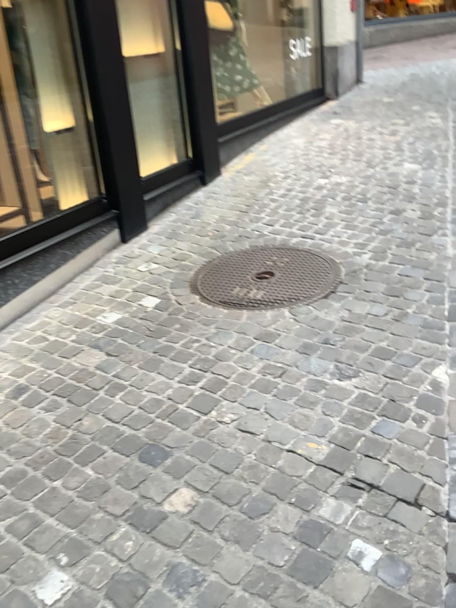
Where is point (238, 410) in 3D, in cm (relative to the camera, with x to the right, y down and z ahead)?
(4, 38, 235)

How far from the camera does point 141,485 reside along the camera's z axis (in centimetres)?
206

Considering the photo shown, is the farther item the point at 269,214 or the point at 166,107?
the point at 166,107

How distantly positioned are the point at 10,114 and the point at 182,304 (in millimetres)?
1741

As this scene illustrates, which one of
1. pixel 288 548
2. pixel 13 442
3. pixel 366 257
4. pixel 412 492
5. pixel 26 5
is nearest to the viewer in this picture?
pixel 288 548

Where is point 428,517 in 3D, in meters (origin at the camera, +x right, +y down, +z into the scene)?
(0.55, 0.59, 1.85)

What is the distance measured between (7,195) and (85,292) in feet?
3.37

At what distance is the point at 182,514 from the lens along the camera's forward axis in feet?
6.36

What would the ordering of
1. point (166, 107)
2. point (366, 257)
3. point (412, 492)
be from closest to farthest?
point (412, 492)
point (366, 257)
point (166, 107)

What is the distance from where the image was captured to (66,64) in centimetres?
367

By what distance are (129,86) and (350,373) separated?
99.3 inches

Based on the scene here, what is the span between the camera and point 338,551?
1.77m

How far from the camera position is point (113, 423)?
92.7 inches

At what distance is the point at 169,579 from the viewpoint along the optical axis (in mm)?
1736

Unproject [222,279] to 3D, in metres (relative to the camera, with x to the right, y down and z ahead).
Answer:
(-0.03, -0.12, 3.35)

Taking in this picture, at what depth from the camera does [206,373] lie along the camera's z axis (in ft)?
8.47

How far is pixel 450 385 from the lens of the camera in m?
2.38

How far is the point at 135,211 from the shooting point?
3850 millimetres

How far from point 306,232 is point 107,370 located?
1.63m

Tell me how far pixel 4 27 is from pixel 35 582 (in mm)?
3240

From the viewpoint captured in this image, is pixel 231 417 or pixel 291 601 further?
pixel 231 417

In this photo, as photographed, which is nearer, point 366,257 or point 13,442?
point 13,442

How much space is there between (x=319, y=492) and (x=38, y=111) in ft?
9.54
